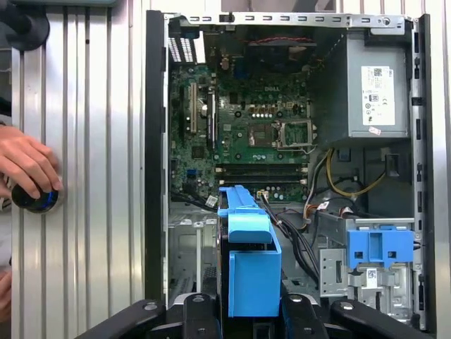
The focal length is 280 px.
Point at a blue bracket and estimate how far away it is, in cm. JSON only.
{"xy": [387, 245], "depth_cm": 34.5}
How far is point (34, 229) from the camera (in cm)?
50.3
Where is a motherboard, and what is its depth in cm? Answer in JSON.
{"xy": [243, 131], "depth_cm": 49.9}
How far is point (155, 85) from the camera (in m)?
0.339
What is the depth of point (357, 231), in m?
0.347
